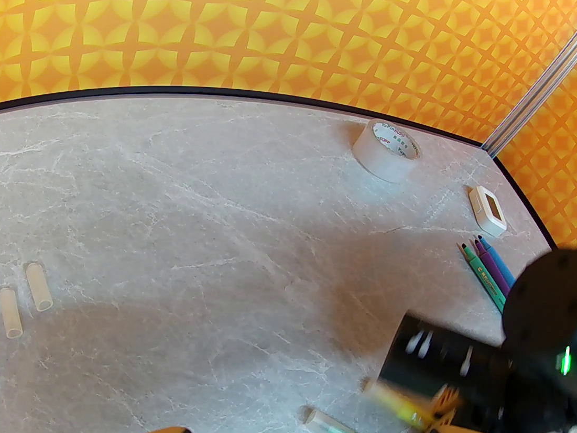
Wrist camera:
Q: Is the statement 'the tape roll is to the left of the gripper, as the camera sees it' true or false? Format: JSON
A: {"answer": "false"}
Q: Does the tape roll fall short of being as far from the camera as the whitish translucent pen cap at pixel [318, 422]? Format: JSON
A: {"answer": "no"}
Q: If the photo were rotated a quarter turn clockwise, would the tape roll end up nearer the top or bottom? Format: JSON
A: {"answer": "bottom"}
